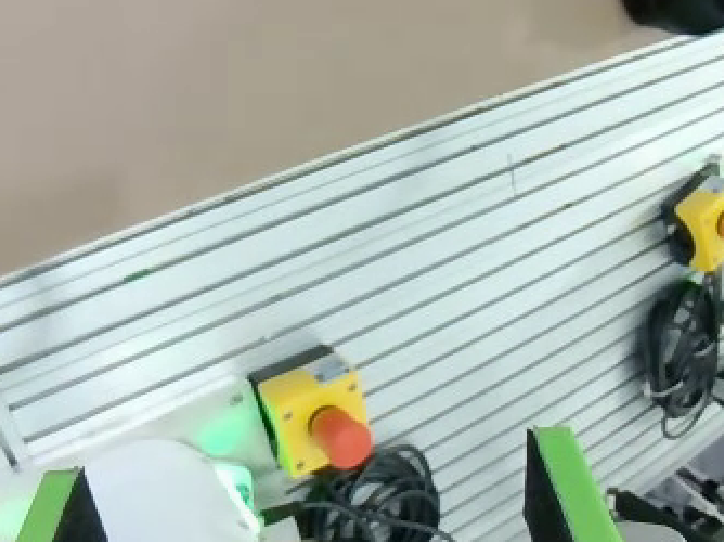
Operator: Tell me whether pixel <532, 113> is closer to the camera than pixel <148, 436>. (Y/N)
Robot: N.
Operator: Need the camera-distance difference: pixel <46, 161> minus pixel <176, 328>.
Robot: -21.1 cm.
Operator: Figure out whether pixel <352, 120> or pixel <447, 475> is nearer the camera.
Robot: Pixel <352, 120>.
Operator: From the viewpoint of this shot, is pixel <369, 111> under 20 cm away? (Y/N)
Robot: N.
